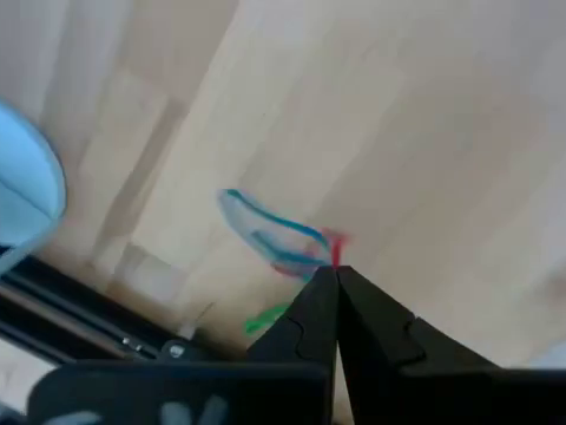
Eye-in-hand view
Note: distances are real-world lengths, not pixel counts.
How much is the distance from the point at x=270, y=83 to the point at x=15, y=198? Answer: I get 17.9cm.
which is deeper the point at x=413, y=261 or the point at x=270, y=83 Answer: Farther: the point at x=413, y=261
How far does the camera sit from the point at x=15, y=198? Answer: Roughly 24.4cm from the viewpoint.
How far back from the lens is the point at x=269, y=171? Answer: Roughly 23.0cm.
